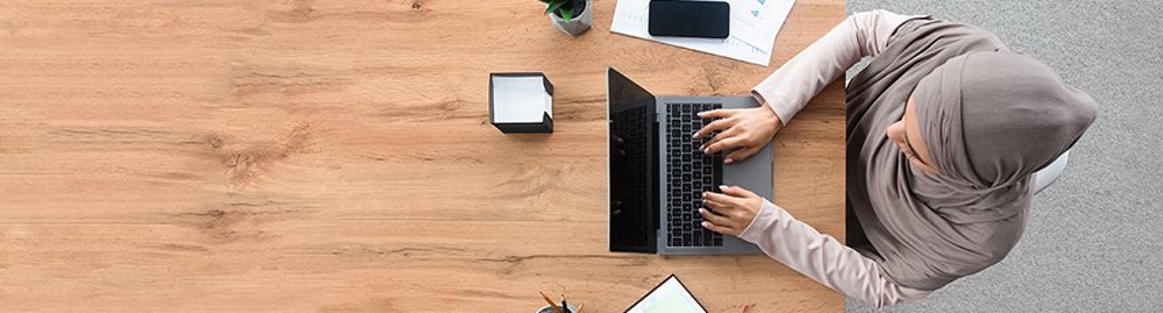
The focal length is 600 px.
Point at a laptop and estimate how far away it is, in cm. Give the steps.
Position in the image: (671, 172)
Endpoints: (612, 68), (703, 253)
Apparent size = √((703 − 612)² + (253 − 68)²) = 206 px
Physical size ≈ 37.8 cm
Depth = focal length × physical size / apparent size = 600 × 37.8 / 206 = 110.1 cm
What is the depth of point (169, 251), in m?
1.152
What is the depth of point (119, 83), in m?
1.155
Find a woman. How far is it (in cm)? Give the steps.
Position in the image: (909, 153)
Endpoints: (705, 226), (1083, 93)
Apparent size = √((1083 − 705)² + (226 − 93)²) = 401 px
Physical size ≈ 68.5 cm
Depth = focal length × physical size / apparent size = 600 × 68.5 / 401 = 102.5 cm
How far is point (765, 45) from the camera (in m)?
1.119
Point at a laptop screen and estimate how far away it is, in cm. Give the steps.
Position in the image: (631, 165)
Endpoints: (625, 76), (635, 251)
Apparent size = √((635 − 625)² + (251 − 76)²) = 175 px
Physical size ≈ 30.0 cm
Depth = focal length × physical size / apparent size = 600 × 30.0 / 175 = 102.9 cm
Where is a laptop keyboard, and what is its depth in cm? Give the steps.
Position in the image: (690, 176)
Endpoints: (688, 104), (690, 245)
Apparent size = √((690 − 688)² + (245 − 104)²) = 141 px
Physical size ≈ 26.0 cm
Depth = focal length × physical size / apparent size = 600 × 26.0 / 141 = 110.6 cm
